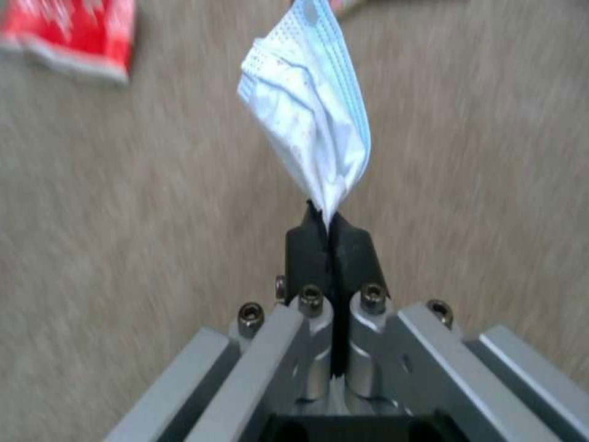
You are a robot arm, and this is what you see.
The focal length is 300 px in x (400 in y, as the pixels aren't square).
Estimate the distance between the camera and the spot at [489, 319]. (in inches) Answer: Depth: 7.9 inches.
Please report the distance between the lens and the face mask near [313, 117]. (in inches) Answer: Approximately 5.0 inches.
I need to know which is nearer the camera, the spot at [271, 67] or the spot at [67, 97]. Answer: The spot at [271, 67] is nearer.
What's the depth of the spot at [154, 271] in this frame? (in inches) Answer: It's roughly 8.8 inches from the lens.
